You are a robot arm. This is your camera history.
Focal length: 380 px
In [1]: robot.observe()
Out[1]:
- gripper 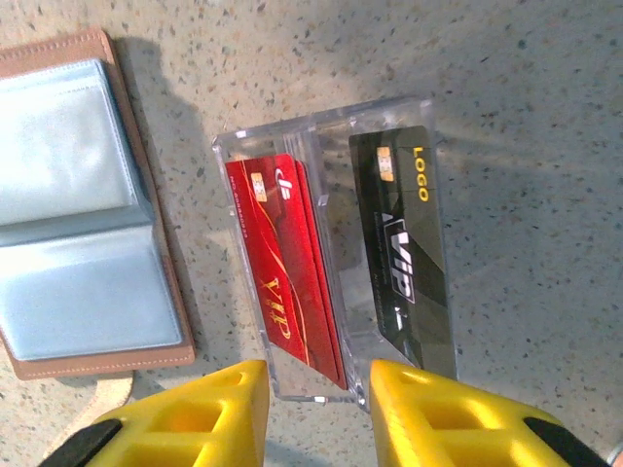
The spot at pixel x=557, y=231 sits 17cm from the camera.
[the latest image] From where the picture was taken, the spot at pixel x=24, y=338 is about 20cm away.
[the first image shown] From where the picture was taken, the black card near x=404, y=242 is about 13cm away.
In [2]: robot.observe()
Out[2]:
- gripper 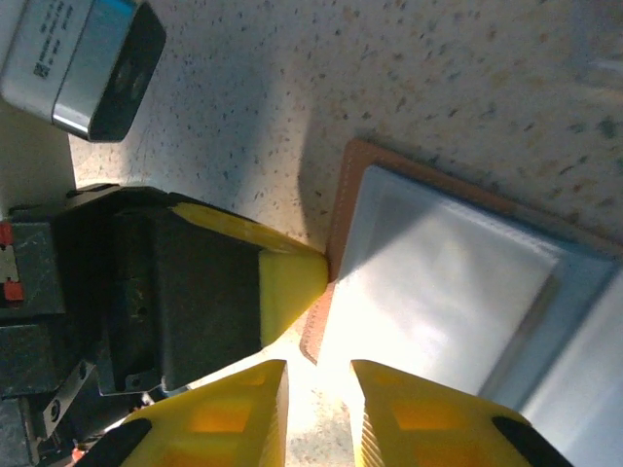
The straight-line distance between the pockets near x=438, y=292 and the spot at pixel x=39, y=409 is 11cm.
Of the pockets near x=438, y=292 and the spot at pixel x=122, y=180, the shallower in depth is the pockets near x=438, y=292.
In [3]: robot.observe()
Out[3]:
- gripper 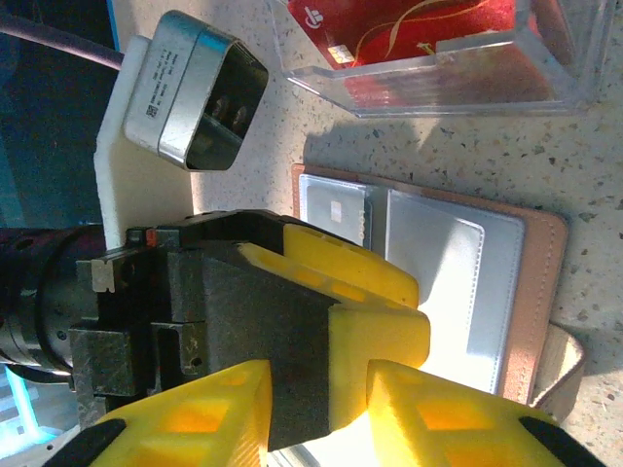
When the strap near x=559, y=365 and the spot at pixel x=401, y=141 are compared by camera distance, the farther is the spot at pixel x=401, y=141.
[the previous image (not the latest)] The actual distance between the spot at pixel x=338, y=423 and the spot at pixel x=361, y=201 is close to 12cm.
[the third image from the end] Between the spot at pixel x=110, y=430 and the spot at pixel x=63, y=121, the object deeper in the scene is the spot at pixel x=63, y=121.
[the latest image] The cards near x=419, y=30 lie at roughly 12cm from the camera.
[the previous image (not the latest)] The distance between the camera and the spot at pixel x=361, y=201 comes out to 13cm.
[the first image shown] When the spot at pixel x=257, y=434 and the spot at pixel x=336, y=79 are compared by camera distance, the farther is the spot at pixel x=336, y=79.
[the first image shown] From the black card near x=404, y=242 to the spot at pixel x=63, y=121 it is 15cm.
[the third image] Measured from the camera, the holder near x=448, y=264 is 16cm away.
